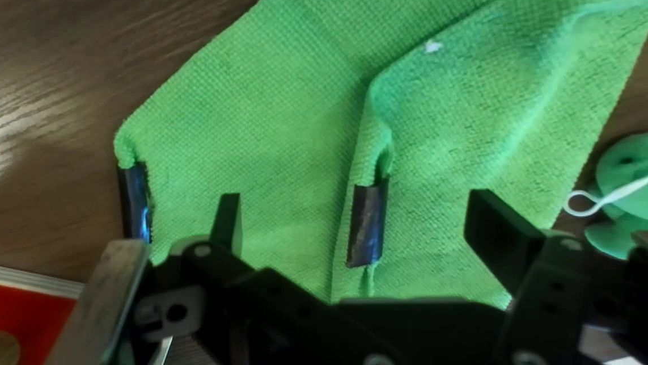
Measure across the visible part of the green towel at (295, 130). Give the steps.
True size ≈ 20.5 cm
Opposite edges: (119, 130), (600, 130)
Size in the image = 600 − 119 = 481 px
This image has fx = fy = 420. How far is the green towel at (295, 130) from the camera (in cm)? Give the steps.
Depth = focal length × true size / size in the image = 420 × 20.5 / 481 = 17.9 cm
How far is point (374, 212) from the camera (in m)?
0.19
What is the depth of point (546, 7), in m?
0.15
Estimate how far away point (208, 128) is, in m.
0.18
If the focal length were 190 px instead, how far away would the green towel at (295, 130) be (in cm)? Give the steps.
Depth = focal length × true size / size in the image = 190 × 20.5 / 481 = 8.1 cm
